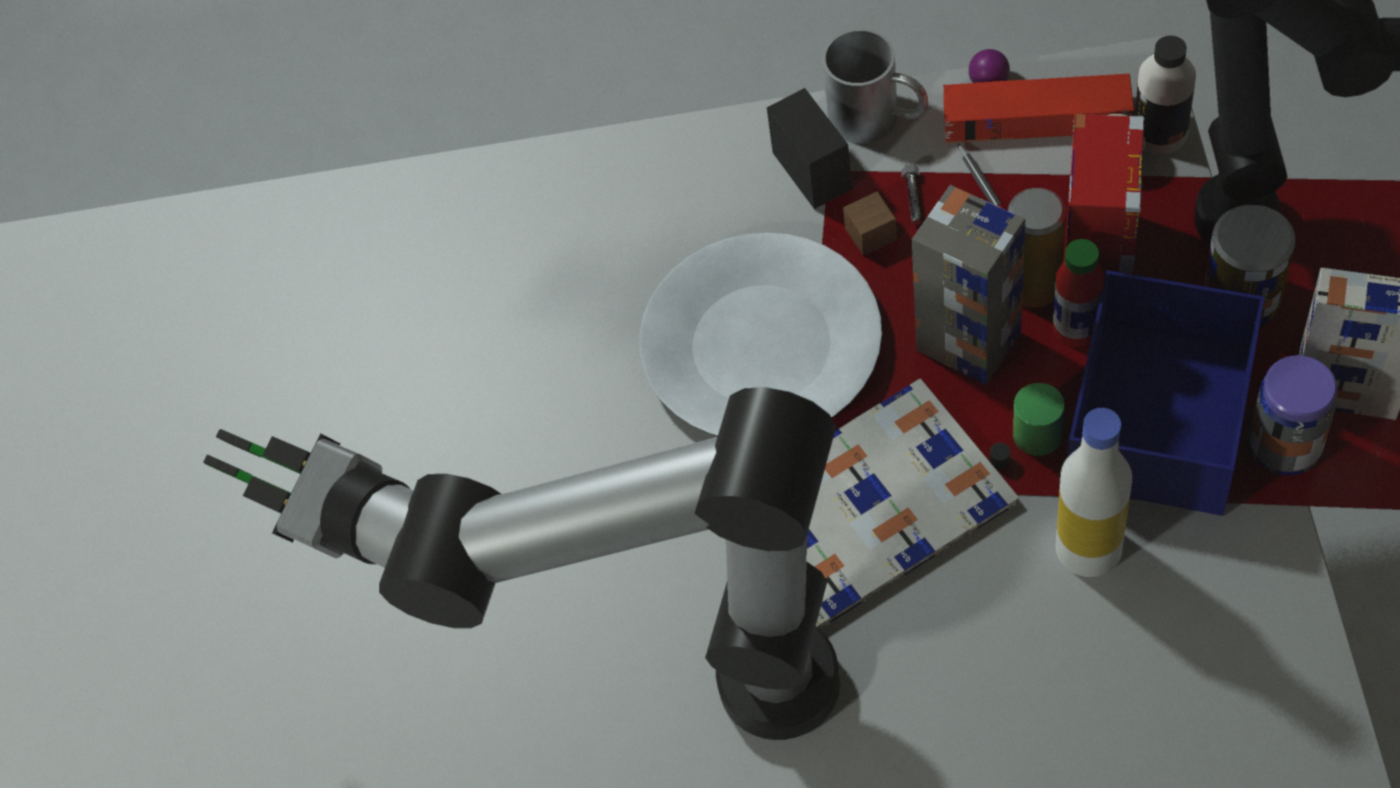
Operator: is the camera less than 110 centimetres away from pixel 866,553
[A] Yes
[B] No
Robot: [B]
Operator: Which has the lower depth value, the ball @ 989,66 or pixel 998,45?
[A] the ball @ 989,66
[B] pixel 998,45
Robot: [A]
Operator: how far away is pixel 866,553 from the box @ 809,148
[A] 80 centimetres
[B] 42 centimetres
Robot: [B]
